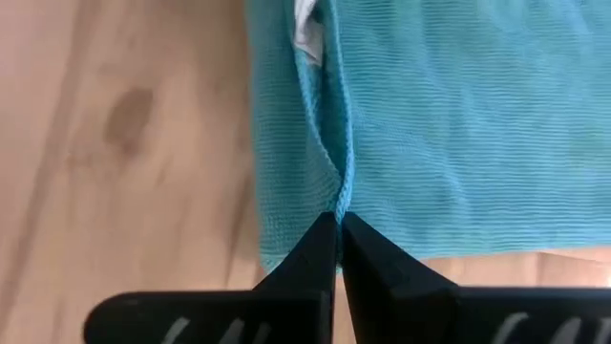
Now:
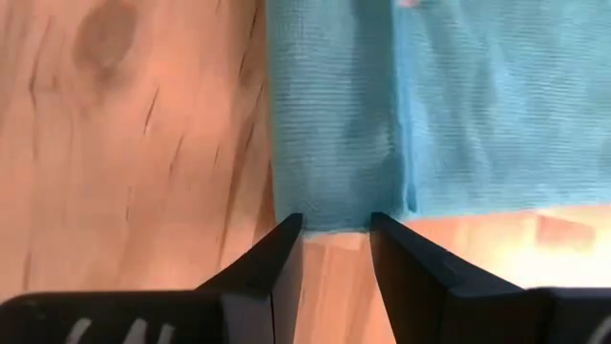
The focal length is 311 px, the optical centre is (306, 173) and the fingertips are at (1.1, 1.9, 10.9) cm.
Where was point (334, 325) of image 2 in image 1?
out of view
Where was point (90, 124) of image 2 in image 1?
[114, 188]
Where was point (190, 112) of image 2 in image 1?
[195, 176]
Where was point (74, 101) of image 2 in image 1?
[103, 172]
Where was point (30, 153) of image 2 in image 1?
[66, 212]
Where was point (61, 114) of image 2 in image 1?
[93, 182]
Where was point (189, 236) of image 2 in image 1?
[196, 280]
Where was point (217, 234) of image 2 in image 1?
[221, 278]
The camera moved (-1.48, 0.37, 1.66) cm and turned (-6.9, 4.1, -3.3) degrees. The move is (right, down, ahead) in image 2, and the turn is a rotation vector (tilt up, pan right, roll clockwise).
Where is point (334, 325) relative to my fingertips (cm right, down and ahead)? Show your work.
Match in image 1: out of view, so can't triangulate
Depth by eye: about 12.3 cm
Right of the camera = (x - centre x) * depth / focal length = (334 - 306) * 12.3 / 311 = 1.1 cm
Down from the camera = (y - centre y) * depth / focal length = (325 - 173) * 12.3 / 311 = 6.0 cm
From the fingertips = (right, down, depth) - fingertips = (1.1, 6.0, 12.3) - (1.1, 1.9, 10.9) = (0.0, 4.1, 1.4) cm
Would the fingertips close on that exact spot? no
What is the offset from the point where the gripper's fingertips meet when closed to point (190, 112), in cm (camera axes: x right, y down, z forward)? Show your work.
Match in image 1: (195, 176)
Lens distortion: small
With the camera's turn undone = (195, 176) rotated by (6.9, -4.1, 3.3) degrees = (169, 131)
Parallax in x = 169 - 190 = -21 px
Pixels from centre = 169 - 306 = -137 px
Depth = (focal length * move right - pixels from centre * move ahead) / parallax = (311 * (-1.48) - (-137) * 1.66) / (-21) = (-460.28 - (-227.42)) / (-21) = -232.86 / (-21) = 11.1 cm
Right of the camera = (x - centre x) * depth / focal length = (190 - 306) * 11.1 / 311 = -4.1 cm
Down from the camera = (y - centre y) * depth / focal length = (112 - 173) * 11.1 / 311 = -2.2 cm
From the fingertips = (right, down, depth) - fingertips = (-4.1, -2.2, 11.1) - (1.1, 1.9, 10.9) = (-5.2, -4.1, 0.2) cm
Would the fingertips close on that exact spot? no
